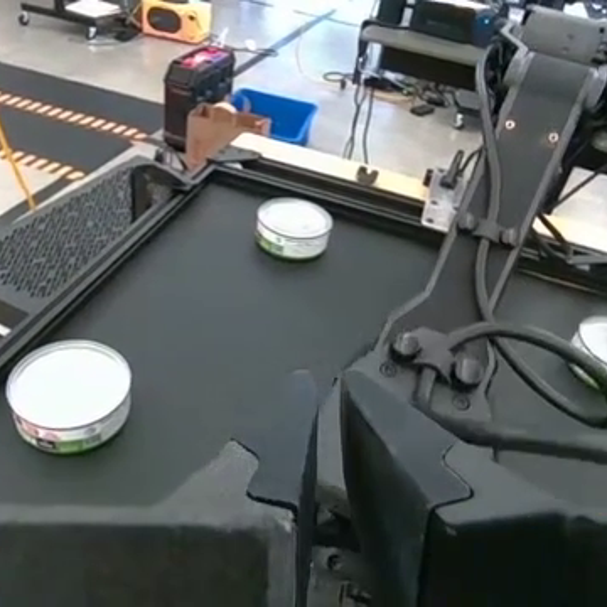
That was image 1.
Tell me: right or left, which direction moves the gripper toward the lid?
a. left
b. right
a
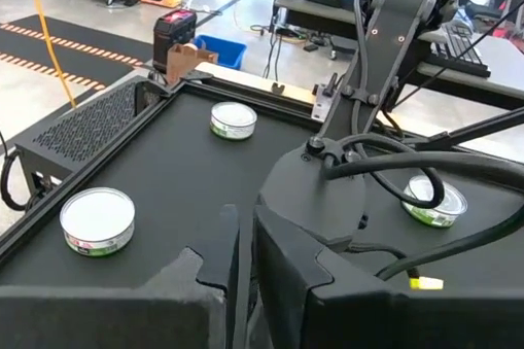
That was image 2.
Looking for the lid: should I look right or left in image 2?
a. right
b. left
b
